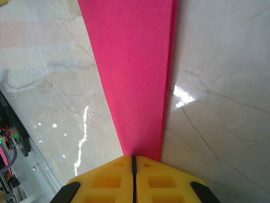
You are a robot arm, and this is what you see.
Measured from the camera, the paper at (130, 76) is 7.3 cm away.
